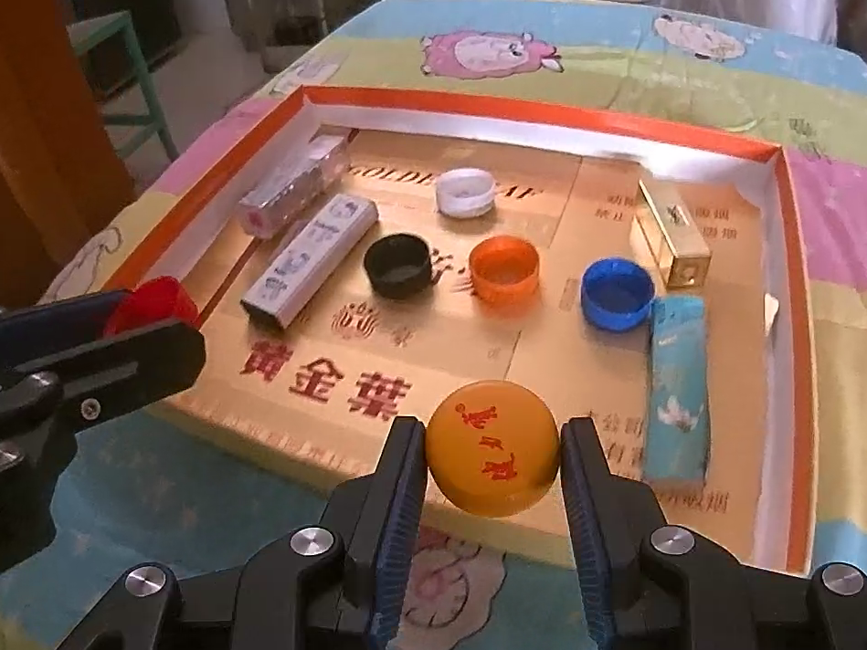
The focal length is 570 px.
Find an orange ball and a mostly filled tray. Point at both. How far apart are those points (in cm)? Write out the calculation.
Orange ball: pixel (492, 448), depth ≈ 11.5 cm
Mostly filled tray: pixel (798, 320), depth ≈ 19.9 cm
Gap in the image plane ≈ 12.1 cm
Depth gap = 19.9 − 11.5 = 8.4 cm
Distance = √(gap in the image plane² + depth gap²) = √(12.1² + 8.4²) = 14.7 cm
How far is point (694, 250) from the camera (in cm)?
23.0
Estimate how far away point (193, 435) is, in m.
0.199
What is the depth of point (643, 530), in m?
0.083
